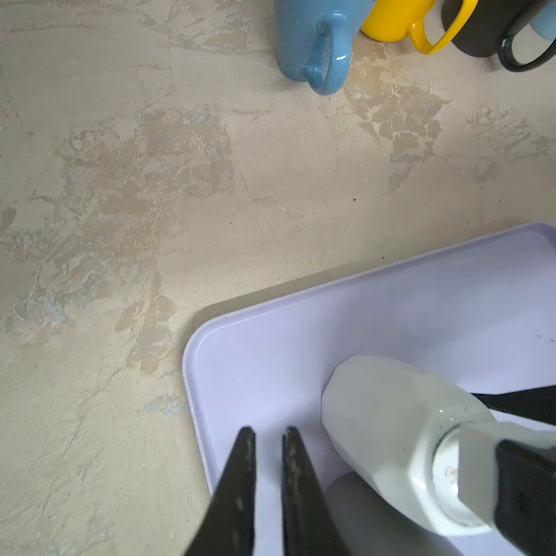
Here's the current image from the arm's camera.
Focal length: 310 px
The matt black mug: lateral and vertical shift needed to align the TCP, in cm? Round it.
21 right, then 15 up
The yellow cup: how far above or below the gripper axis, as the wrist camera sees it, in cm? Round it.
15 up
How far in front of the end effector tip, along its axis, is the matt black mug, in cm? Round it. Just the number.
30
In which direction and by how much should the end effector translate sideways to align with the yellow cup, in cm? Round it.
11 right
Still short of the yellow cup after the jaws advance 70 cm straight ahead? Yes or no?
no
